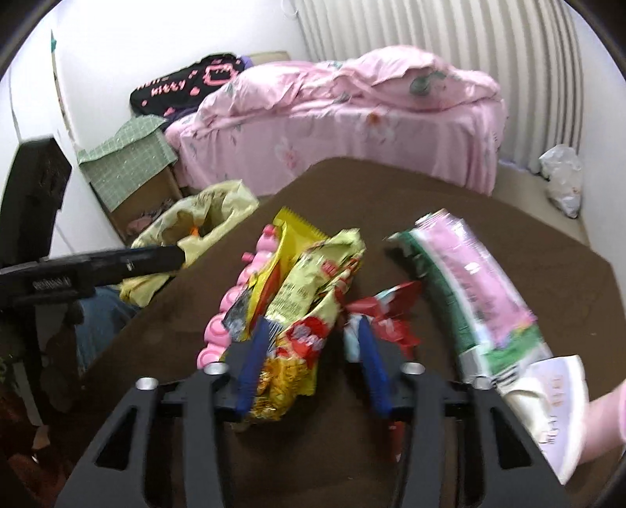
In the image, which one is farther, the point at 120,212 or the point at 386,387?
the point at 120,212

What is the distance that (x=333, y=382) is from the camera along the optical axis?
0.458 feet

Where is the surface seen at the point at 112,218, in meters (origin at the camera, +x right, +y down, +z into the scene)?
(-1.555, -0.342, 1.371)

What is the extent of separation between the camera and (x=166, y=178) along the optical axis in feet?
5.015

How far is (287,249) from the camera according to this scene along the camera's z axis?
16.4 cm

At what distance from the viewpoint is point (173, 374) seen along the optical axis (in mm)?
147

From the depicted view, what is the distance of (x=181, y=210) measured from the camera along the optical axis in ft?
1.250

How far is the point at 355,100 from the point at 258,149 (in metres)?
0.382

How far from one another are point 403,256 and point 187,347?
0.199m

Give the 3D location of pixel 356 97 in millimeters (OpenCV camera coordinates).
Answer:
(96, -365, 439)

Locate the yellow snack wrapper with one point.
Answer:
[301,312]

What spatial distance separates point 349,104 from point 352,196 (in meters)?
0.314

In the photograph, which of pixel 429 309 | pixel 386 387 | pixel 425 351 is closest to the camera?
pixel 386 387

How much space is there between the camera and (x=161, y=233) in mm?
378

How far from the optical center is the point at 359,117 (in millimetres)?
417

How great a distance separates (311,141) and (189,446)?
0.613 m

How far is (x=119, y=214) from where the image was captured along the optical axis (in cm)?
142.2

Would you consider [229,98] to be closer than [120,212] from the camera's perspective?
Yes
